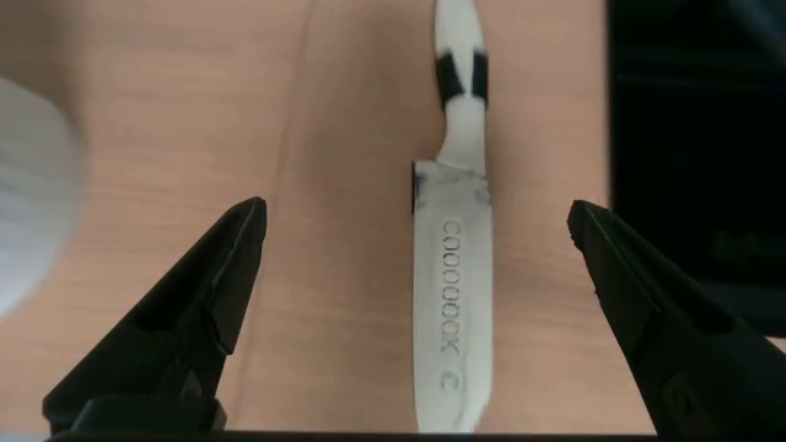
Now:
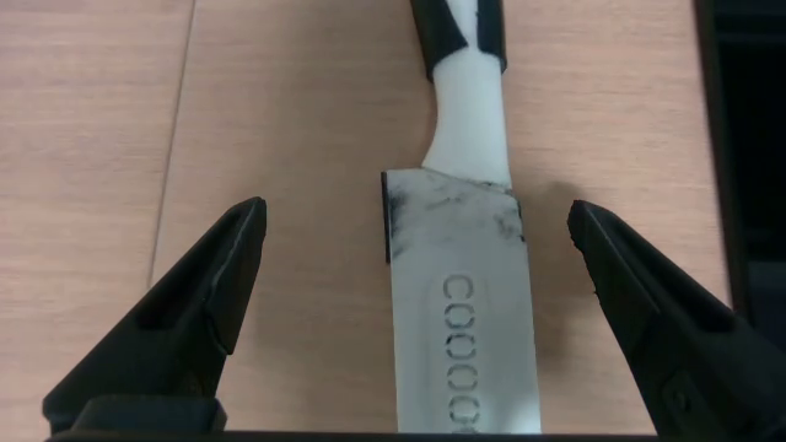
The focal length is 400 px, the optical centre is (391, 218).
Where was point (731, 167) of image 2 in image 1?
[617, 173]
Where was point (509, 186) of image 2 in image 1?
[484, 174]
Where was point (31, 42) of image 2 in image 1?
[197, 71]
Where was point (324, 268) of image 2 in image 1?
[374, 216]
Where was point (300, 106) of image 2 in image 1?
[363, 121]
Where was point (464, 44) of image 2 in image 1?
[464, 92]
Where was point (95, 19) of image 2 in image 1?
[236, 58]
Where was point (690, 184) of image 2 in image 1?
[593, 181]
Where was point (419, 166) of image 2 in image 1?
[434, 160]
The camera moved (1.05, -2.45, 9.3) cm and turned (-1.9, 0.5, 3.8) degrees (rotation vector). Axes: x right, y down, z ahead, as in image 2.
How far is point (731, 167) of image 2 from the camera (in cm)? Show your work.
Match in image 1: (617, 173)
Lens distortion: small
With the camera's turn undone = (617, 173) rotated by (1.9, -0.5, -3.8) degrees = (610, 145)
Parallax in x = 610 − 731 = -121 px
Pixels from centre = 610 − 391 = 219 px
Depth = (focal length × move right − pixels from centre × move ahead) ÷ parallax = (400 × 1.05 − 219 × 9.3) ÷ (-121) = (420 − 2036.7) ÷ (-121) = -1616.7 ÷ (-121) = 13.4 cm
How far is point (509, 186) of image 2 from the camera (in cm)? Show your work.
Match in image 1: (484, 174)
Lens distortion: small
With the camera's turn undone = (484, 174) rotated by (1.9, -0.5, -3.8) degrees = (477, 155)
Parallax in x = 477 − 509 = -32 px
Pixels from centre = 477 − 391 = 86 px
Depth = (focal length × move right − pixels from centre × move ahead) ÷ parallax = (400 × 1.05 − 86 × 9.3) ÷ (-32) = (420 − 799.8) ÷ (-32) = -379.8 ÷ (-32) = 11.9 cm
